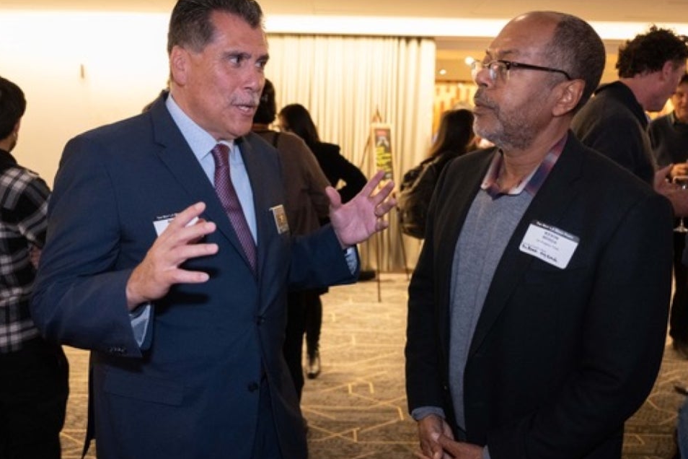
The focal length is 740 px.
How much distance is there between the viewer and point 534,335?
1.70m

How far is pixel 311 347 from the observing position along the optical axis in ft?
16.5

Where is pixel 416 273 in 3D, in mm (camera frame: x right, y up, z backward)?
(207, -125, -2117)

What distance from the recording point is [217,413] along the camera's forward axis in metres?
1.76

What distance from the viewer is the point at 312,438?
4116mm

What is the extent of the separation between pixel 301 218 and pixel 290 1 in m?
3.33

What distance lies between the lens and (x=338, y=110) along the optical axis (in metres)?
8.67

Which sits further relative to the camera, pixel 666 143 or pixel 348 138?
pixel 348 138

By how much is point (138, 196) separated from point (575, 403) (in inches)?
42.7

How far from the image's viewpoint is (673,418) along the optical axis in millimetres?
4392

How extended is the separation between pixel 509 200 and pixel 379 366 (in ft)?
12.2

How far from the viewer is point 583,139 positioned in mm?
3241

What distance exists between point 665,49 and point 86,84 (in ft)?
22.0

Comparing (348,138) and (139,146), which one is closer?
(139,146)

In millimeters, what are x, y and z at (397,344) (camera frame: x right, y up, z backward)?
(432, -926, -5957)

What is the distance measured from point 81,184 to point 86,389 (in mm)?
3561

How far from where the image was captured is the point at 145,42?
8.37 m

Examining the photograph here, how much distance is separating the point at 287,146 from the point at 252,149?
6.18 ft

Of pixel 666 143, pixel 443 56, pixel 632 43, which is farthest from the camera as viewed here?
pixel 443 56

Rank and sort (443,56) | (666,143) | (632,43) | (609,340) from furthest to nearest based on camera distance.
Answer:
(443,56) > (666,143) > (632,43) > (609,340)

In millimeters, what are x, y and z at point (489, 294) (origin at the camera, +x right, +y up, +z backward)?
(337, -150, -1719)

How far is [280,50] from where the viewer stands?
28.0 feet

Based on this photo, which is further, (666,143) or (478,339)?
(666,143)
